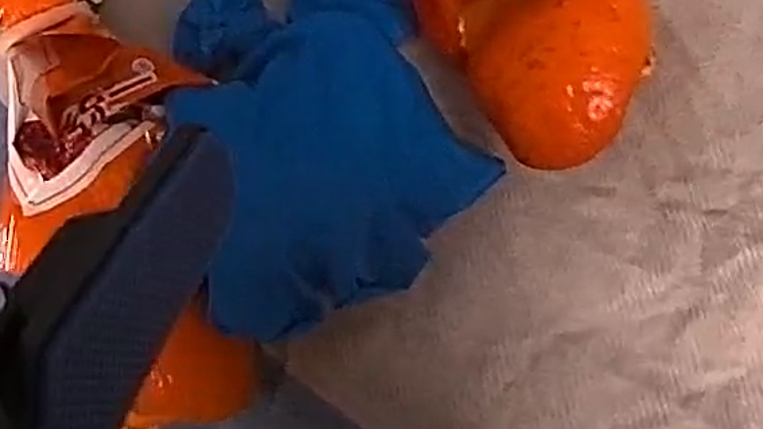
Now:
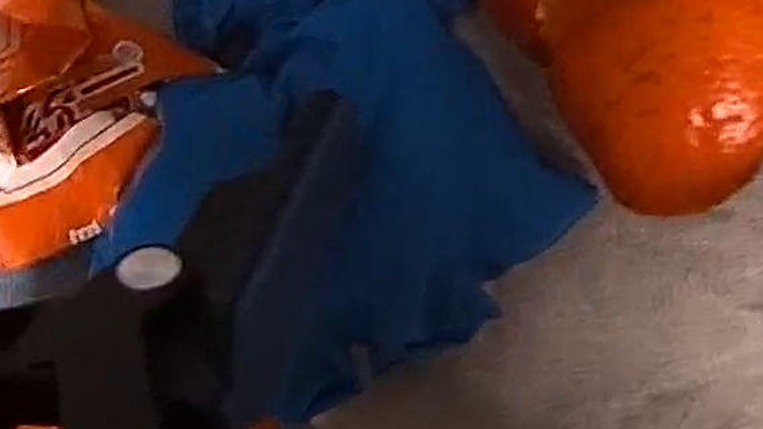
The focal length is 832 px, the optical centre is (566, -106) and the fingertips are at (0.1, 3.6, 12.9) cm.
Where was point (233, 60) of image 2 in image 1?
[224, 75]
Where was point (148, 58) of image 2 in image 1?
[160, 71]
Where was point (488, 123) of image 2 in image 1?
[420, 115]
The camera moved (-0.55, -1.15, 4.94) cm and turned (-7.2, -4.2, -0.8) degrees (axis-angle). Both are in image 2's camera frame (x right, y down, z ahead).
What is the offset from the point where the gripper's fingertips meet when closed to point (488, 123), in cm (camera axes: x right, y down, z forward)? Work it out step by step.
Same point in image 1: (420, 115)
Lens distortion: small
Without the rotation = (420, 115) rotated by (7.2, 4.2, 0.8) degrees = (483, 3)
Parallax in y = 3 - 123 = -120 px
Pixels from centre = 3 - (-106) = 109 px
Depth = (focal length · move down - pixels from centre · move ahead) / parallax = (832 · (-1.15) - 109 · 4.94) / (-120) = (-956.8 - 538.46) / (-120) = -1495.26 / (-120) = 12.5 cm
Right of the camera ≈ -1.2 cm
Down from the camera ≈ 3.6 cm
From the fingertips = (right, down, depth) - fingertips = (-1.2, 3.6, 12.5) - (0.1, 3.6, 12.9) = (-1.3, 0.0, -0.4) cm
Between the fingers? yes
